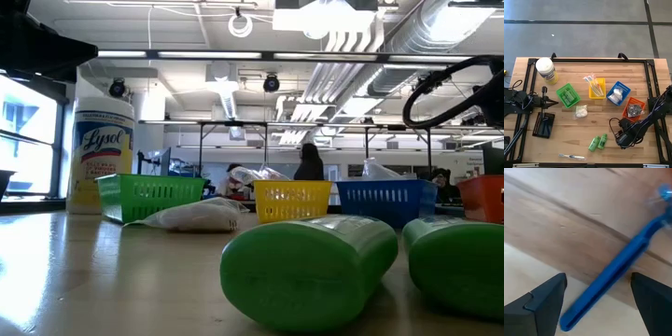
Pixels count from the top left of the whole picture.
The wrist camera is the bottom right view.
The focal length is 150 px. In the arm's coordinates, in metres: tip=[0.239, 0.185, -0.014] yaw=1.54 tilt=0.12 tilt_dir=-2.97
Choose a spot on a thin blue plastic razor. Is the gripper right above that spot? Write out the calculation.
Thin blue plastic razor: at (620, 269)
Going straight down, the gripper lands at: (600, 278)
Gap right in the image ≈ 0.013 m
Gap up in the image ≈ 0.010 m
Image right, in the arm's axes = (cos(yaw), sin(yaw)) = (cos(1.54), sin(1.54)) = (0.031, 1.000)
Image up, in the arm's axes = (-sin(yaw), cos(yaw)) = (-1.000, 0.031)
Move = gap right · image right + gap up · image up = 0.013 · (0.031, 1.000) + 0.010 · (-1.000, 0.031) = (-0.010, 0.013) m
Target = tip + move = (0.239, 0.185) + (-0.010, 0.013) = (0.229, 0.198) m
Distance to move = √((-0.010)² + 0.013²) = 0.016 m
Lined up (within 0.02 m)? 0.016 < 0.02, so yes
